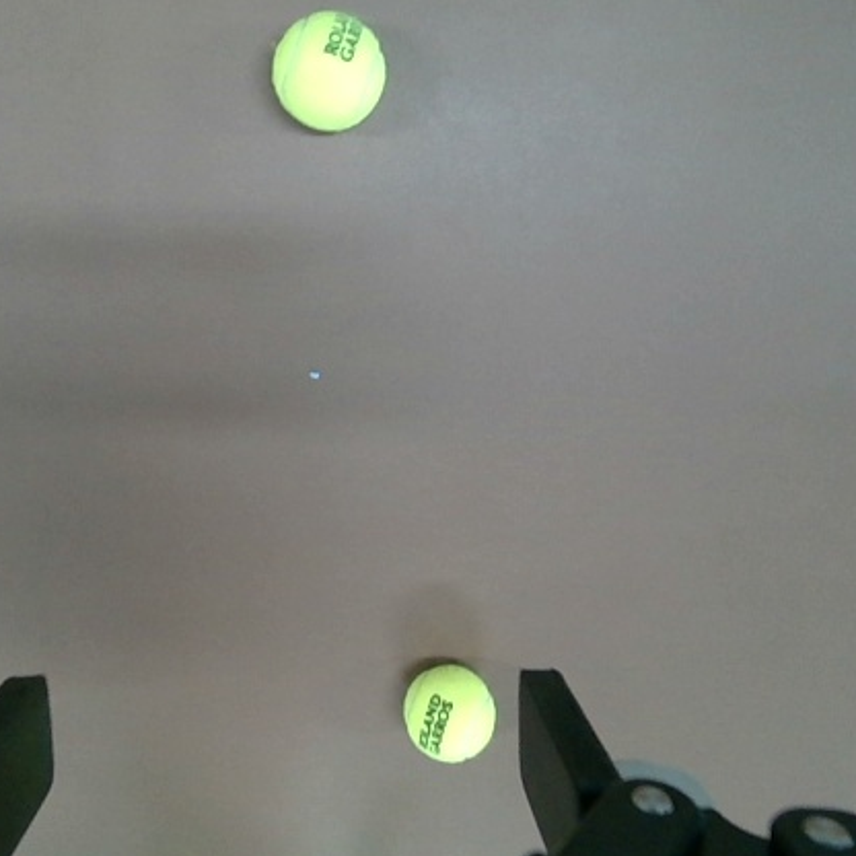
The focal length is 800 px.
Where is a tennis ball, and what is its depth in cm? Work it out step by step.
Position in the image: (330, 73)
Opposite edges: (288, 30), (370, 111)
Span in the image = √((370 - 288)² + (111 - 30)²) = 115 px
True span ≈ 6.6 cm
Distance from the camera = focal length · true span / span in the image = 800 · 6.6 / 115 = 45.9 cm
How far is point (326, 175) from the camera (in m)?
0.532
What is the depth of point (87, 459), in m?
0.580
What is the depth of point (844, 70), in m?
0.520
